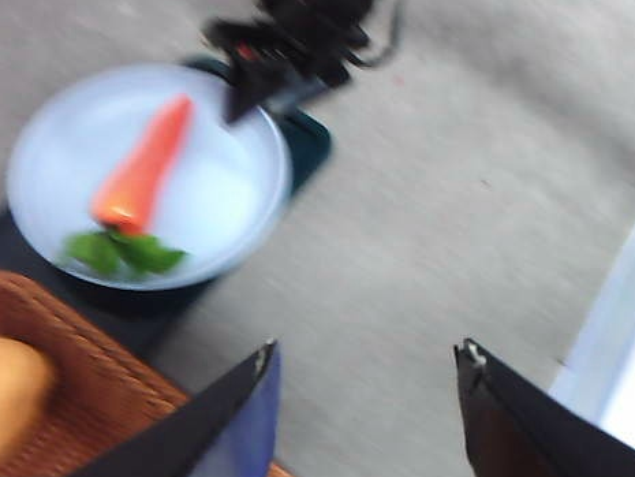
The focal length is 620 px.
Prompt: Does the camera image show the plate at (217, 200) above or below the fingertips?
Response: above

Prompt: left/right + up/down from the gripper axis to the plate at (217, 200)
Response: left: 12.3 centimetres, down: 7.6 centimetres

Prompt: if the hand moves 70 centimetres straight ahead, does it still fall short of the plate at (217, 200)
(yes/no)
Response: no

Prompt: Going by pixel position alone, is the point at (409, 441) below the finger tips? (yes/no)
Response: yes

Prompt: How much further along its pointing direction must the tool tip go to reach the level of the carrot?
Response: 35.9 centimetres

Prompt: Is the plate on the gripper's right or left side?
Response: left

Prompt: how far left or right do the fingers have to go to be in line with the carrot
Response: left: 17.7 centimetres

